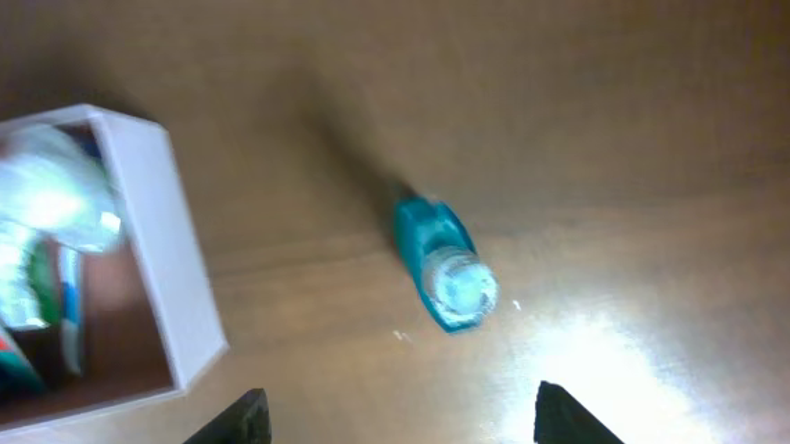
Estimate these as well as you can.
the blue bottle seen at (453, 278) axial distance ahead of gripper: 11.2 centimeters
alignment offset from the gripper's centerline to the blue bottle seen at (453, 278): Right: 3.1 centimeters, down: 2.8 centimeters
